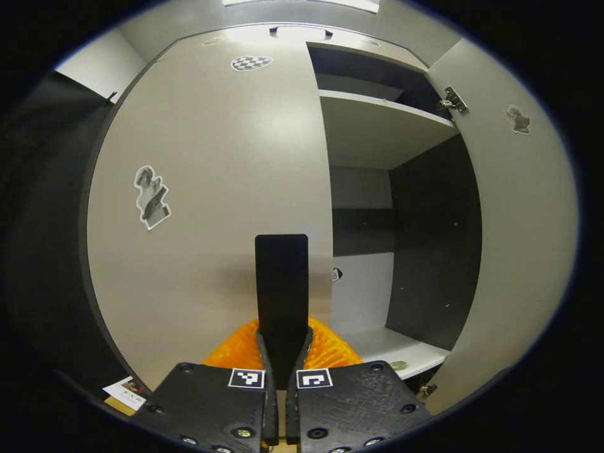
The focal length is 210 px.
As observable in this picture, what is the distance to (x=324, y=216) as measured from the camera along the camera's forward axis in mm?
151

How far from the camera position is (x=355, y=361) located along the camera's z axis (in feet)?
0.258

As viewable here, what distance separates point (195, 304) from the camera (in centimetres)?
13.6

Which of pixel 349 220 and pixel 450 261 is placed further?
pixel 349 220

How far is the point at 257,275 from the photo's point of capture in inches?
4.24

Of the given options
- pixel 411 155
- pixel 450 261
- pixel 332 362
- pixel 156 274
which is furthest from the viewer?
pixel 411 155

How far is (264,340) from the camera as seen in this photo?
4.01 inches

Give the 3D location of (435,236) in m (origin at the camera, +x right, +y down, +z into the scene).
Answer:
(0.252, 0.021, 0.321)

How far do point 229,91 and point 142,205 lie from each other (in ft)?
0.497

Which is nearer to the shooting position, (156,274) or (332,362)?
(332,362)

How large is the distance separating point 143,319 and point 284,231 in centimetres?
16.9

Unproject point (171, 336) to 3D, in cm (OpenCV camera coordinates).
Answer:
(-11.8, 11.5, 13.0)

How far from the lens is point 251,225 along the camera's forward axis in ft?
0.475

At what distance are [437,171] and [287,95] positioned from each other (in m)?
0.296

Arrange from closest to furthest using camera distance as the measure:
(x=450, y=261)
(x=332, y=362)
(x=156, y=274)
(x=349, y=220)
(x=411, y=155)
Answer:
(x=332, y=362)
(x=156, y=274)
(x=450, y=261)
(x=411, y=155)
(x=349, y=220)

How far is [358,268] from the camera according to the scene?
456 millimetres

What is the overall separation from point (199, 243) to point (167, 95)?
0.198 metres

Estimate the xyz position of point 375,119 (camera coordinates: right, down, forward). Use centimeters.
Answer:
(10.4, -16.7, 23.0)

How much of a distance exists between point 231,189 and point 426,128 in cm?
28.8

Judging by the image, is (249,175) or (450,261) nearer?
(249,175)

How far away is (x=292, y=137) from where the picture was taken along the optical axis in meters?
0.152

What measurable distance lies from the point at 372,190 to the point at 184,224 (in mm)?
427

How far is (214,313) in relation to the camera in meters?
0.137
